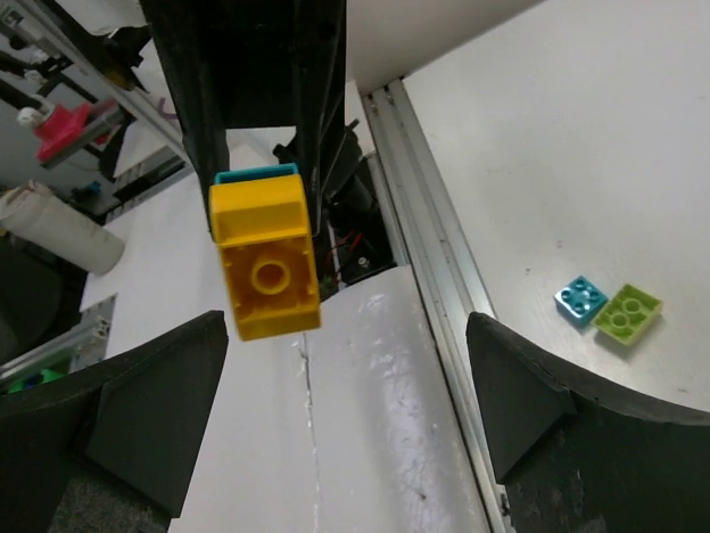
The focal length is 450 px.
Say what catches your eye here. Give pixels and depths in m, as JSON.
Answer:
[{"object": "light green brick", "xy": [627, 311], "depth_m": 0.357}, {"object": "small blue brick", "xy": [581, 300], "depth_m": 0.383}]

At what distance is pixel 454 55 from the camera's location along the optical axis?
0.67m

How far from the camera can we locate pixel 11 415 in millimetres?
64

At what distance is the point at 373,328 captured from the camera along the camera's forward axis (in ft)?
1.59

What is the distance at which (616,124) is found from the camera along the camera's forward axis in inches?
18.62

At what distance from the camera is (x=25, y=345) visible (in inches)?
60.23

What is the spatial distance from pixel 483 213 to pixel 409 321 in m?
0.15

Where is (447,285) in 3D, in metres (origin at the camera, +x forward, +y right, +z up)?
(0.483, 0.101, -0.020)

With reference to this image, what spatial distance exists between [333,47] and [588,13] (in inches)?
22.16

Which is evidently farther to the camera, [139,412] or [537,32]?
[537,32]

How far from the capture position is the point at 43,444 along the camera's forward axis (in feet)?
0.22

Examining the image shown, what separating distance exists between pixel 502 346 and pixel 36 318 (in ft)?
6.16

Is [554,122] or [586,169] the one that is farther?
[554,122]

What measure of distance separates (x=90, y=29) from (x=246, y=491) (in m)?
0.49

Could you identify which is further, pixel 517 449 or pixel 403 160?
pixel 403 160

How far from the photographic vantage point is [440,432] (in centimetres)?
39.7

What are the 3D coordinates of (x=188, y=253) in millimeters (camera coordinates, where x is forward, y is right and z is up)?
(728, -270, 21)

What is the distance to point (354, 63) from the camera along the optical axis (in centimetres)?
73.2
